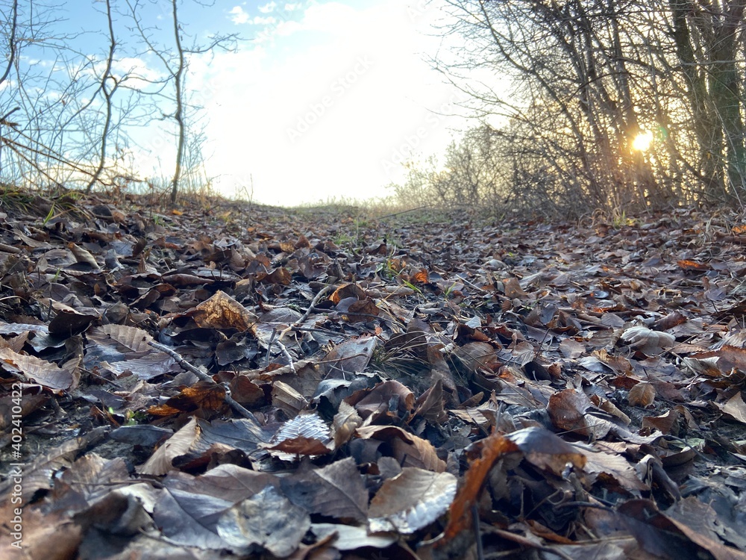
How wide does the stick on the ground at column 207, row 379 measure?

0.6 centimeters.

How far is the stick on the ground at column 207, row 379 from where the picture was taken?
(A) 394.7 centimeters
(B) 96.6 centimeters
(C) 195.3 centimeters
(D) 47.8 centimeters

D

Estimate how far from the lens the curled dry leaf at column 411, row 501 is.
(A) 57.0 centimeters
(B) 19.1 centimeters
(C) 11.0 centimeters
(D) 33.0 centimeters

D

How far is the dry brown leaf at column 222, row 313 to the stick on the ground at column 207, row 379?
(A) 26.8 centimeters
(B) 15.7 centimeters

B

